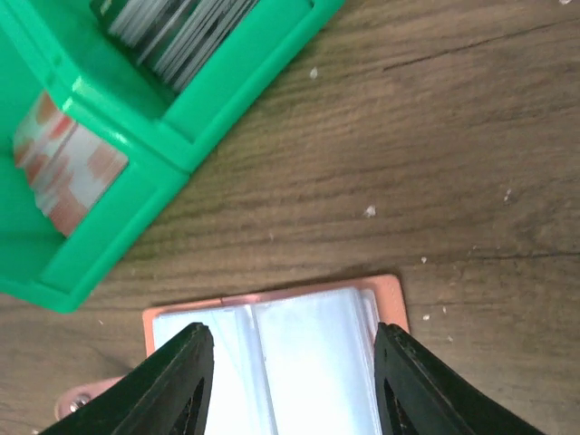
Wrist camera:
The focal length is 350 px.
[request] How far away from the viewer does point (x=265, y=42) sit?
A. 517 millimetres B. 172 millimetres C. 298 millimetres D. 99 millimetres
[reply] B
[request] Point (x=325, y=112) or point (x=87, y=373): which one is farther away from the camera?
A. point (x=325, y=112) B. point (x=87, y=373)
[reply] B
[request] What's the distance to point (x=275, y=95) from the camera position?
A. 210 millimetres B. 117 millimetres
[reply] A
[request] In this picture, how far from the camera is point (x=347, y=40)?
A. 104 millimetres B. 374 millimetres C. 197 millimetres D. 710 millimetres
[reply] C
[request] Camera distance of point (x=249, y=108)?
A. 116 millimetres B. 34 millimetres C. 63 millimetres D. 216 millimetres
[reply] D
